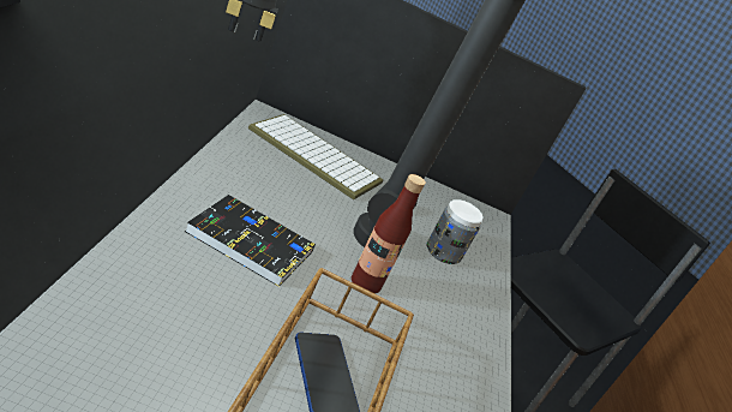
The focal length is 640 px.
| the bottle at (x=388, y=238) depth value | 42.5 in |
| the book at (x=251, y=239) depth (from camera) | 43.8 in |
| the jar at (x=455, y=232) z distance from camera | 50.0 in |
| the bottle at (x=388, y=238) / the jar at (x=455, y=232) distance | 9.3 in |
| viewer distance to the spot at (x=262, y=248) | 43.5 in |
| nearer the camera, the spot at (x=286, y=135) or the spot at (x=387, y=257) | The spot at (x=387, y=257) |
